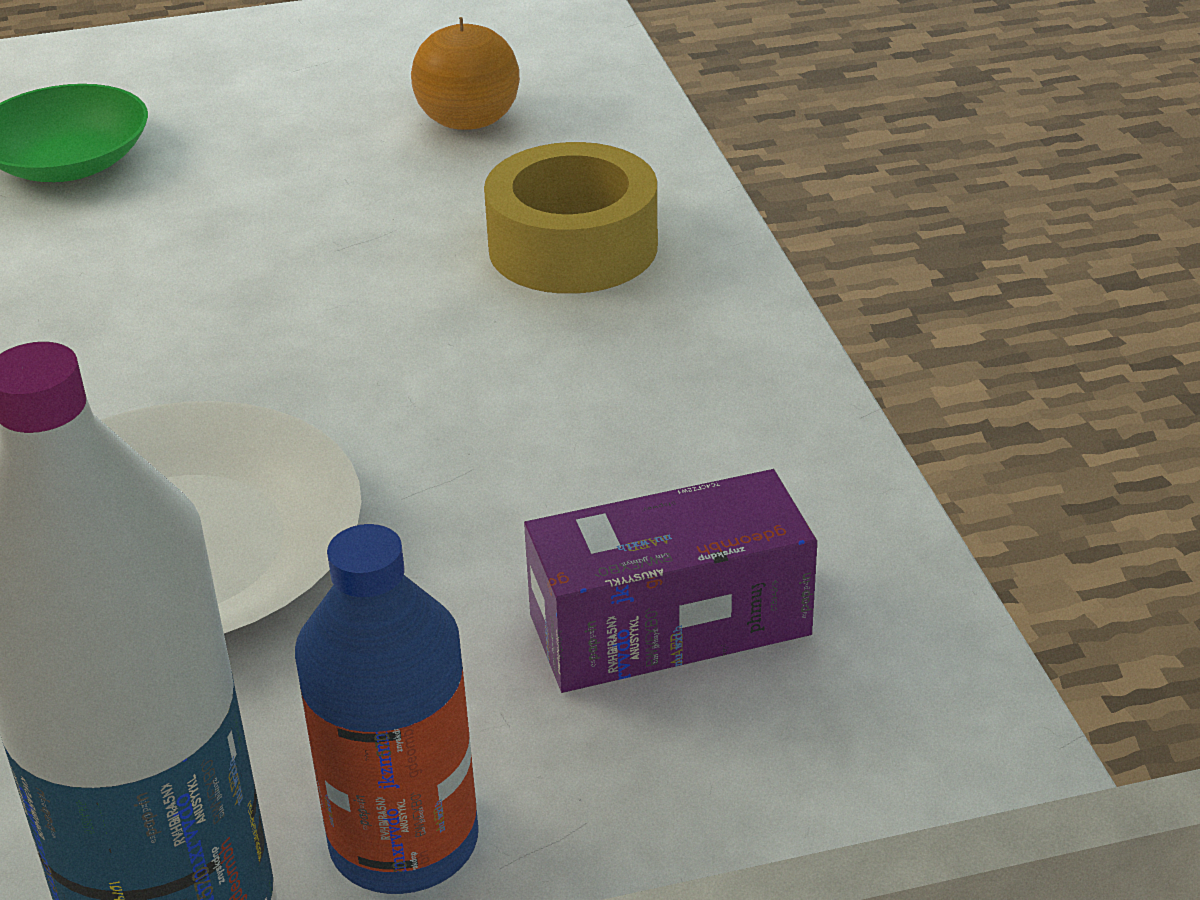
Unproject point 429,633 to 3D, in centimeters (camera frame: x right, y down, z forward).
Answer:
(-7.0, 7.5, 77.9)

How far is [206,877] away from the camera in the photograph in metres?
0.738

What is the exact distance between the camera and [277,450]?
107.6cm

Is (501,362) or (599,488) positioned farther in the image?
(501,362)

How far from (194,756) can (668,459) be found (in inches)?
17.24

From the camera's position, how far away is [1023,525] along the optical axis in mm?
2362

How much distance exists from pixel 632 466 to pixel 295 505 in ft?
0.624

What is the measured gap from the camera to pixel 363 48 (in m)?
1.508

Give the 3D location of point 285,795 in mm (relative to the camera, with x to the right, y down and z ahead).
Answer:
(-147, 162, 890)

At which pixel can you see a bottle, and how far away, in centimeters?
(387, 720), 77.6 centimeters

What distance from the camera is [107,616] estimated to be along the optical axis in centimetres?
64.5

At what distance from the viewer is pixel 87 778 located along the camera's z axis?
2.254ft

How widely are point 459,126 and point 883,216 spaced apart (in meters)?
1.671

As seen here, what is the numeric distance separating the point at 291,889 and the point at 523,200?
56.1 cm

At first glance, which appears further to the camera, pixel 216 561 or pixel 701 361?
pixel 701 361

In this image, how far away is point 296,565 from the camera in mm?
1002

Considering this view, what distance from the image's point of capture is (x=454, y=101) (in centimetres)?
135.4
